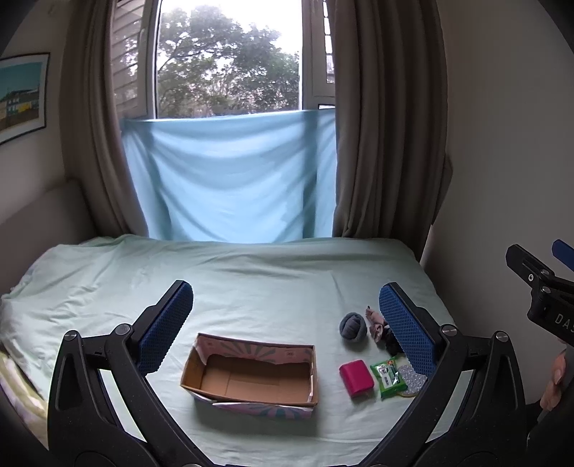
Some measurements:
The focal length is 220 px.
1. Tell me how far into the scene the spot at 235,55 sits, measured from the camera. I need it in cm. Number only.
81.2
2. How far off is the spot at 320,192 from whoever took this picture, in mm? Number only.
1118
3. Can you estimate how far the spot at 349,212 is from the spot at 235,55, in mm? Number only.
922
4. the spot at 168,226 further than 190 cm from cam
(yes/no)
No
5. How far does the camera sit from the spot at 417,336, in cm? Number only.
7.0
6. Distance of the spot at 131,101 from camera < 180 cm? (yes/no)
Yes
